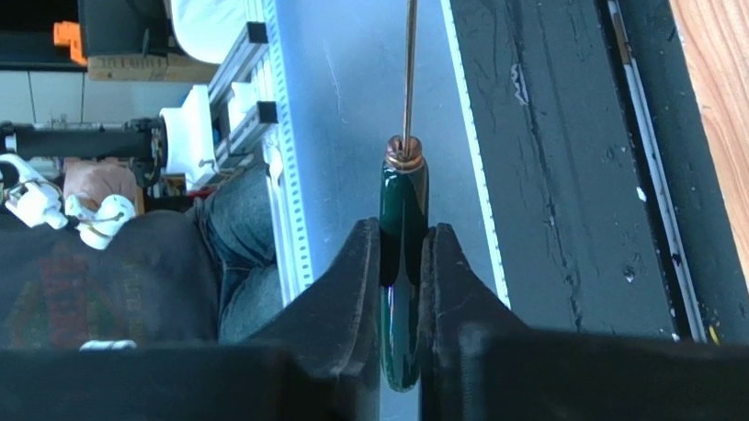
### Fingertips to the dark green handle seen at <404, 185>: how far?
31 millimetres

